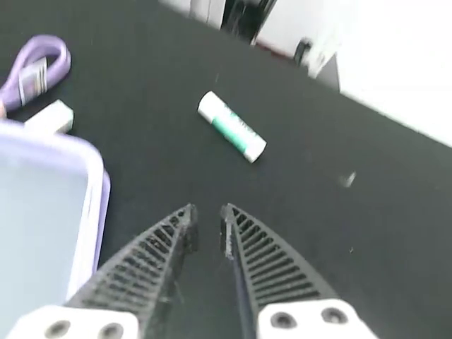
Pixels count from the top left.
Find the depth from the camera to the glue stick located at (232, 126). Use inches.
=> roughly 12.5 inches
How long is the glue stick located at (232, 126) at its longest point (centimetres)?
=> roughly 8.4 centimetres
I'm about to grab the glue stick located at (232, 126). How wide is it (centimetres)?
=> roughly 2.4 centimetres
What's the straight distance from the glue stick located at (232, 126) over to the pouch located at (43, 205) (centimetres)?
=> roughly 17.6 centimetres
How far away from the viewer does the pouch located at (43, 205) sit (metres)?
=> roughly 0.224 metres
